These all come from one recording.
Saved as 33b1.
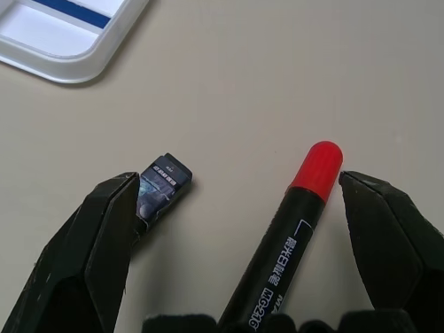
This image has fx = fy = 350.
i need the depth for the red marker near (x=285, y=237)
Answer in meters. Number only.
0.135
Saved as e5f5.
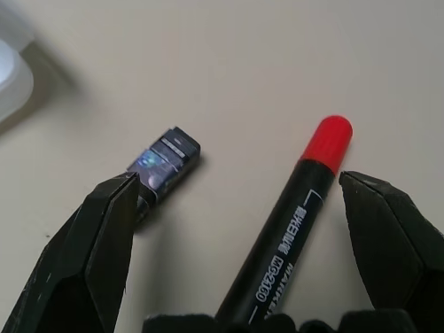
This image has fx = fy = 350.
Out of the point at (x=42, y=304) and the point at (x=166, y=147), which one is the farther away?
point at (x=166, y=147)
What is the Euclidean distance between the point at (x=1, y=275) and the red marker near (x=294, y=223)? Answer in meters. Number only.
0.113
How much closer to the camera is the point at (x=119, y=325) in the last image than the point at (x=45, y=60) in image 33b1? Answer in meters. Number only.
0.033
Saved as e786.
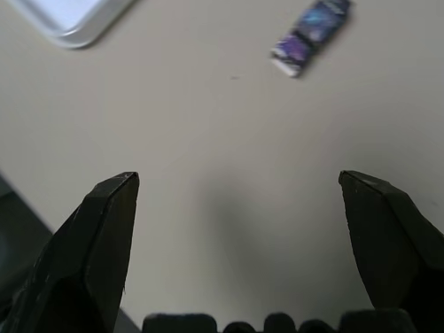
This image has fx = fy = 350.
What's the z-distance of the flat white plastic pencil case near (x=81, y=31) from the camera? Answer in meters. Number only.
0.191
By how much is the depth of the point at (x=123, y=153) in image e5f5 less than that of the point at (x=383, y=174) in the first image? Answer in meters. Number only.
0.025
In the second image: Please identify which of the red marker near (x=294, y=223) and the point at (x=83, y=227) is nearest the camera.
point at (x=83, y=227)
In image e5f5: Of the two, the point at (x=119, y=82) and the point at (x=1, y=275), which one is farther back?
point at (x=119, y=82)
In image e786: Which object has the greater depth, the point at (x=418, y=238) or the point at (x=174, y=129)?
point at (x=174, y=129)
